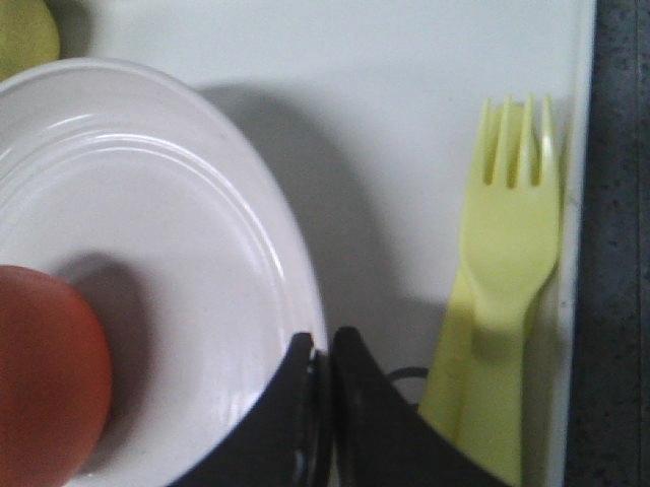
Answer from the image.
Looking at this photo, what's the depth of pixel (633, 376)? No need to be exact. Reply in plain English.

125 mm or so.

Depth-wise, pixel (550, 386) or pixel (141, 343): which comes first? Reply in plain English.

Pixel (550, 386), by the look of it.

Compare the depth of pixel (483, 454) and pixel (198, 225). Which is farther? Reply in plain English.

Pixel (198, 225) is deeper.

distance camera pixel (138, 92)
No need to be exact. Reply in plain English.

152 mm from the camera.

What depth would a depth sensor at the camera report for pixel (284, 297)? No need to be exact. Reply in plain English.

I'd say 139 mm.

